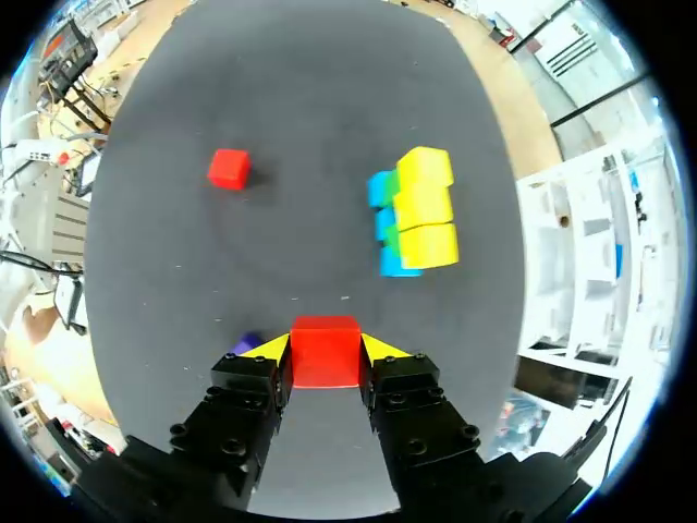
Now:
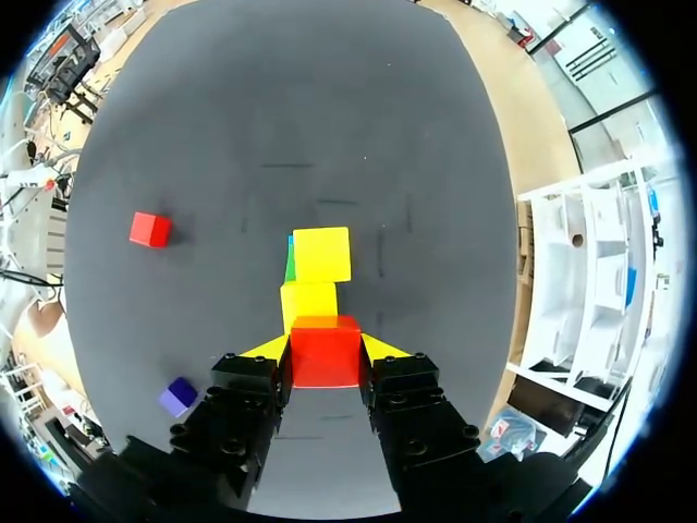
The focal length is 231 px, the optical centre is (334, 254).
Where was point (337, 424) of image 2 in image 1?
hidden
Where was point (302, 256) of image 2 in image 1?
[421, 167]
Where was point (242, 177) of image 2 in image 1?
[321, 133]
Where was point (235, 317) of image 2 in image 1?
[322, 251]
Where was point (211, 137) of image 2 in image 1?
[285, 101]
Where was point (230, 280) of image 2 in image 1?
[317, 216]
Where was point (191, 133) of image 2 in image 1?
[262, 96]
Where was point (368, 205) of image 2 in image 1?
hidden
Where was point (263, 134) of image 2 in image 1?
[333, 104]
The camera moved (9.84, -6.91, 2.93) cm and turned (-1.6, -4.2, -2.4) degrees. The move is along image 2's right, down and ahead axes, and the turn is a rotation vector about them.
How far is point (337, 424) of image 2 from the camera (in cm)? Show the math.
Same point in image 1: hidden, so can't triangulate
Depth ~ 20.4 cm
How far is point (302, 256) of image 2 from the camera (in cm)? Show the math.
Same point in image 1: (421, 167)
Lens distortion: too large to triangulate
Depth ~ 12.3 cm
